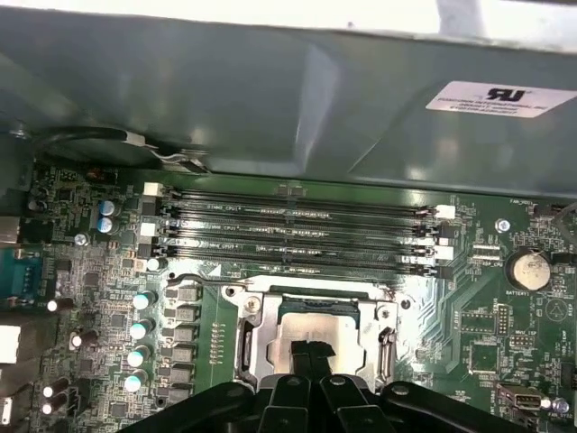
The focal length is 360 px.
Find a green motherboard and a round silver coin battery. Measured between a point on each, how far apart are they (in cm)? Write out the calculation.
Green motherboard: at (487, 307), depth ≈ 19.3 cm
Round silver coin battery: at (527, 268), depth ≈ 18.9 cm
Difference across the image ≈ 2.9 cm
Depth difference = 19.3 - 18.9 = 0.4 cm
Distance = √(difference across the image² + depth difference²) = √(2.9² + 0.4²) = 2.9 cm
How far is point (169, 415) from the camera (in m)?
0.093
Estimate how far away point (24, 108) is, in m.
0.122
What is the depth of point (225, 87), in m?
0.096
